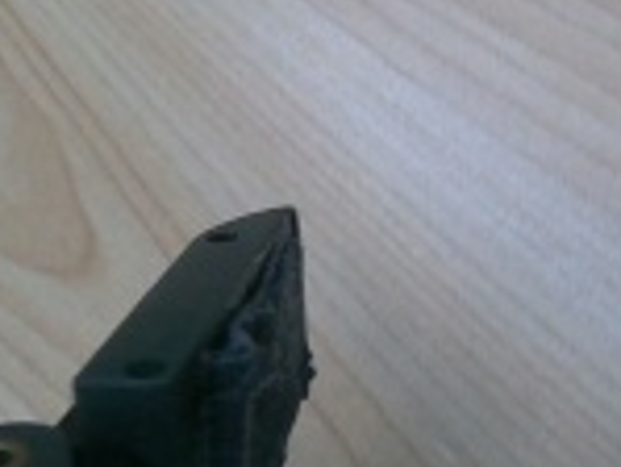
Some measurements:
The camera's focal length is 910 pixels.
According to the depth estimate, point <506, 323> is 12.3 cm from the camera.
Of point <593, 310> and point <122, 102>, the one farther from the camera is point <122, 102>.
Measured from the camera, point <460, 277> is 12.7 cm away.
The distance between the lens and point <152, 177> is 14.5 cm.
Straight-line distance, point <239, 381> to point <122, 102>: 8.8 cm.
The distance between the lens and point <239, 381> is 7.5 cm.
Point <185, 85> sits 15.3 cm from the camera.
